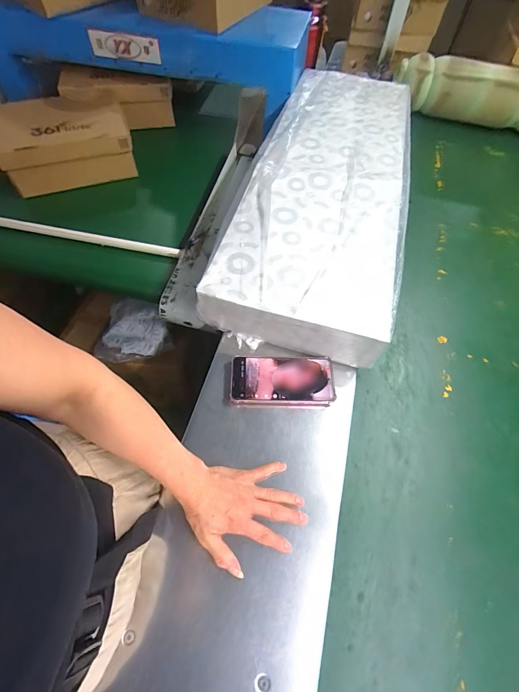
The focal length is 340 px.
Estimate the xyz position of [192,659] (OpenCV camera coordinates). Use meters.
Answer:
(-0.073, 0.343, 0.367)

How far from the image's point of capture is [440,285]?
0.707 metres

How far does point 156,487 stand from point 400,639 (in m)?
0.352

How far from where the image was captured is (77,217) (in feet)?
2.915

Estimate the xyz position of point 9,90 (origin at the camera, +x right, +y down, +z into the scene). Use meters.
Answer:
(-0.819, -0.836, 1.098)

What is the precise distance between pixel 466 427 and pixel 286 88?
99.0 centimetres

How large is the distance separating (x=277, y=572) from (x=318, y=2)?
1411 mm

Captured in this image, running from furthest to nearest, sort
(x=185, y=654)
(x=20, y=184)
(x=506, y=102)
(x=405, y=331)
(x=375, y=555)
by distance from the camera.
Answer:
(x=506, y=102) > (x=20, y=184) > (x=405, y=331) > (x=375, y=555) > (x=185, y=654)

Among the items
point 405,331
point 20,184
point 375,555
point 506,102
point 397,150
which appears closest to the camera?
point 375,555

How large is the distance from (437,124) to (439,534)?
1.149m

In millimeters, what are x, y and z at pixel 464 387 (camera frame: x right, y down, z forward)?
(360, 73, 590)

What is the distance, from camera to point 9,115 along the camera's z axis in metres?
0.897

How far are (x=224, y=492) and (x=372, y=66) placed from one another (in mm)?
1367

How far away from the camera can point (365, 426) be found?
538mm

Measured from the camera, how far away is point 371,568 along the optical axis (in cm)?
44.2

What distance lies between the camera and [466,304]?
0.690m

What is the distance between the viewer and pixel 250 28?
2.765 feet

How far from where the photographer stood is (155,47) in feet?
2.804

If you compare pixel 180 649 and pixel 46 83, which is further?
pixel 46 83

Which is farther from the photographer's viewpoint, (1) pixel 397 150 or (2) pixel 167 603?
(1) pixel 397 150

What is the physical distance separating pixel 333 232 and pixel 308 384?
287 mm

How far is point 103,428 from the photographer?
33.3 centimetres

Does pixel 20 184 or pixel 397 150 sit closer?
pixel 397 150
